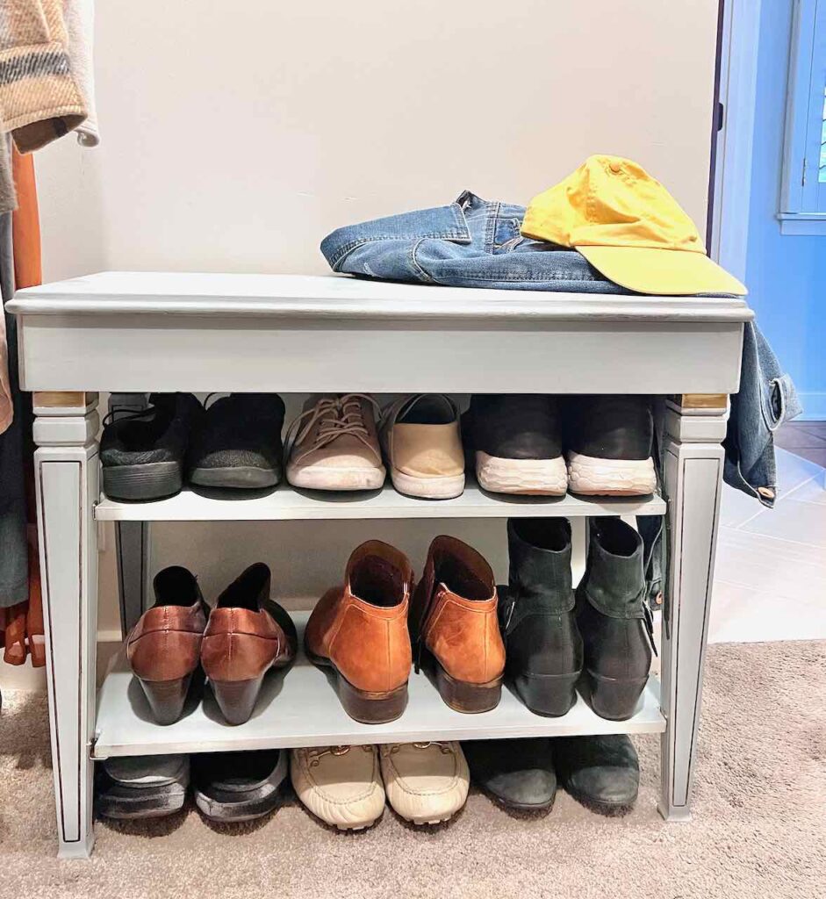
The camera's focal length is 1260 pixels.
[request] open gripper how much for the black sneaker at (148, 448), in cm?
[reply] 8.4 cm
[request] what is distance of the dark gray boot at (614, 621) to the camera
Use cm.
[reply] 113.9 cm
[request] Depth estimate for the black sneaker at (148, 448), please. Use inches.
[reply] 45.7 in
